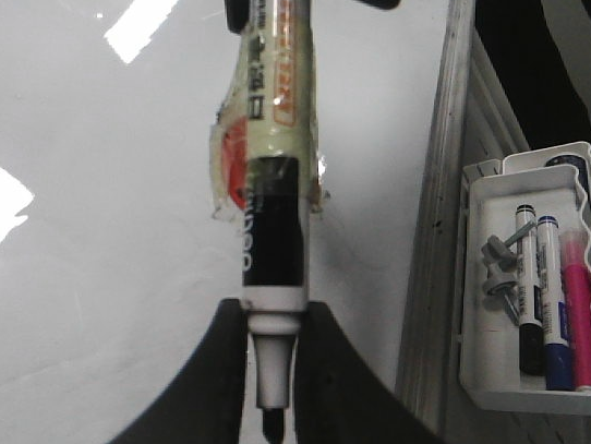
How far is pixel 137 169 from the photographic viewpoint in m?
0.250

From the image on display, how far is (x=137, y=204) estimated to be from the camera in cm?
23.9

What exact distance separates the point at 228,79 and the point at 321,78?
0.059 meters

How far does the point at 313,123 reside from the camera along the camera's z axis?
11.9cm

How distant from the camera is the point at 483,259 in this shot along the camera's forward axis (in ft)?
1.456

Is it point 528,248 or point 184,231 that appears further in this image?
point 528,248

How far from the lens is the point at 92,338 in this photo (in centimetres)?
20.0

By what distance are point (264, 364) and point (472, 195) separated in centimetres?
43.1

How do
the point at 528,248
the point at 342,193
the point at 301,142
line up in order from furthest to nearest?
1. the point at 528,248
2. the point at 342,193
3. the point at 301,142

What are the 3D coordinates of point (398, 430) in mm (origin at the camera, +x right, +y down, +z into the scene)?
(13, 27, 73)

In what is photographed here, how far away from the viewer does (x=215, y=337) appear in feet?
0.311

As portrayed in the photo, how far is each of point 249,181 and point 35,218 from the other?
5.82 inches

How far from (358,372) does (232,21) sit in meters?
0.117

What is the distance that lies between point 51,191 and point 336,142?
0.486 feet

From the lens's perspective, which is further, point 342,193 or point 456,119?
point 456,119

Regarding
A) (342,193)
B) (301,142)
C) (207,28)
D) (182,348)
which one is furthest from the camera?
(207,28)

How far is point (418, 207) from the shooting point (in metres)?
0.285

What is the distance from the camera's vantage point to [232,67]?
0.312 m

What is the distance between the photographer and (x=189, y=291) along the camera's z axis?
0.222 meters

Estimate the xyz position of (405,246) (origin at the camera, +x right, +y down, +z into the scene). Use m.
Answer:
(0.054, 0.012, 0.267)

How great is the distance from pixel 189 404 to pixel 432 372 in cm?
16.7

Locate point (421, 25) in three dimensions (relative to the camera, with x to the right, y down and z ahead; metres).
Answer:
(0.093, -0.144, 0.393)

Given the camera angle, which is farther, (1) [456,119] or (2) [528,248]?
(2) [528,248]
